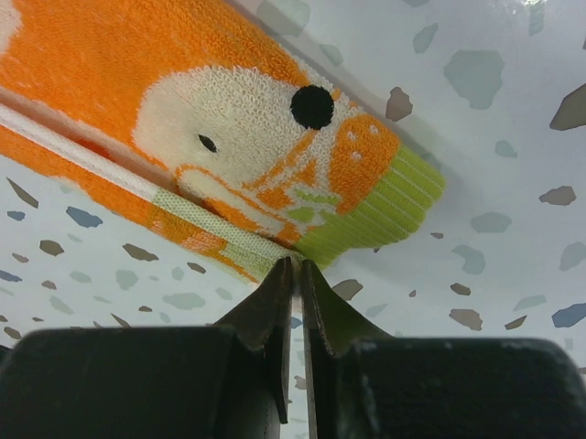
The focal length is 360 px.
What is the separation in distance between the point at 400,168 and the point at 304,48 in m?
0.050

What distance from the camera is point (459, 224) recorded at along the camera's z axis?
0.142 m

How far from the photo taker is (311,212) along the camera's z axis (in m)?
0.140

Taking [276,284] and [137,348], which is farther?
[276,284]

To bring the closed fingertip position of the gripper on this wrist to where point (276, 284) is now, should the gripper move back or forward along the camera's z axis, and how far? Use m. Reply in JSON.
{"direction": "back", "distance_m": 0.036}

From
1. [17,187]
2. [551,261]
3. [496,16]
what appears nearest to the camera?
[496,16]

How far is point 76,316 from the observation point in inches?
9.84

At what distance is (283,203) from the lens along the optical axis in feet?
0.457

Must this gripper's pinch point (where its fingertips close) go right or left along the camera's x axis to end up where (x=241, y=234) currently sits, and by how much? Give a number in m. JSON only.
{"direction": "left", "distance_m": 0.023}

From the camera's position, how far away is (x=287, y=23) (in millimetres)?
106

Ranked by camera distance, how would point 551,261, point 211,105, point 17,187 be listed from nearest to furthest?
point 211,105
point 551,261
point 17,187

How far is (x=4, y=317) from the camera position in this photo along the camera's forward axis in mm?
272

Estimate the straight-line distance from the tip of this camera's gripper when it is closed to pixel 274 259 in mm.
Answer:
11

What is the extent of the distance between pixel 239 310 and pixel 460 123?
0.090 meters

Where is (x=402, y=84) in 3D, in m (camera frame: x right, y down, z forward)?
(0.032, -0.044, 0.112)

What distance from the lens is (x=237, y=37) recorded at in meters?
0.107

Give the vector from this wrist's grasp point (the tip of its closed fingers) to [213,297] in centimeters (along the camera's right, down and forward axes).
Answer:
(-4.8, 2.3, 5.5)

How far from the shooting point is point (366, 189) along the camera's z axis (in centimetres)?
12.9

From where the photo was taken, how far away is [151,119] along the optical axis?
0.423 feet

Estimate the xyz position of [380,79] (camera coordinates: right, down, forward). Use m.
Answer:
(0.025, -0.046, 0.112)

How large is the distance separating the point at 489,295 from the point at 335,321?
112 mm

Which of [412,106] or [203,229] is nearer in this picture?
[412,106]

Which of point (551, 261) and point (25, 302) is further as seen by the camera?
point (25, 302)

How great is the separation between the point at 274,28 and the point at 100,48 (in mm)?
58

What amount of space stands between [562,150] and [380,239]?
0.222ft

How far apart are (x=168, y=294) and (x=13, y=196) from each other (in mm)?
93

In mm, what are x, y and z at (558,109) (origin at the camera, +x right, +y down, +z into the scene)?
(78, -35, 108)
